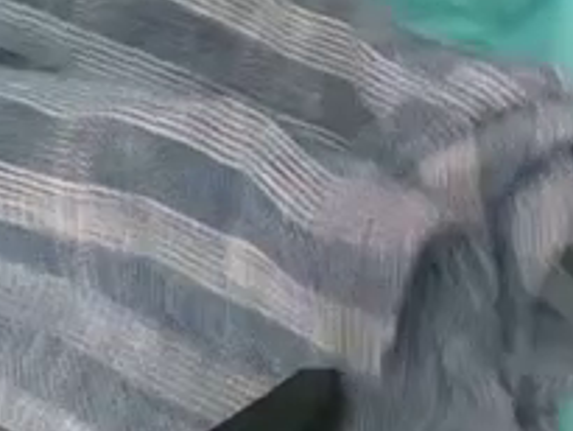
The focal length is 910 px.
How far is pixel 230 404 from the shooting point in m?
0.133

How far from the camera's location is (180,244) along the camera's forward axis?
13.0 cm

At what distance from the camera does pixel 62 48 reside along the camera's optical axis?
0.138 meters

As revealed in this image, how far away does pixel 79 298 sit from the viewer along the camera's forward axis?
0.138 metres

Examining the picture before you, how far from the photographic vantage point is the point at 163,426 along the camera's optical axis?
0.454 feet

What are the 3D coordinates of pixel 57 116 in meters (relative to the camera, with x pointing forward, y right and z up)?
(0.132, -0.031, 0.014)

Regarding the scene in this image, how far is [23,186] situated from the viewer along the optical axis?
0.133m

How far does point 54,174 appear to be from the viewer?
0.132 metres

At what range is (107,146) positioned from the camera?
0.131 m

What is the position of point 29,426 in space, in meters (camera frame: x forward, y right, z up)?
(0.145, -0.039, -0.033)

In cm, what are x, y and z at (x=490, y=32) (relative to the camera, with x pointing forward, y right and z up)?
(15.9, 3.6, 3.2)

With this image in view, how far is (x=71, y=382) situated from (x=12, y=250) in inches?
0.86

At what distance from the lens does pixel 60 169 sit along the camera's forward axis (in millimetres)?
132
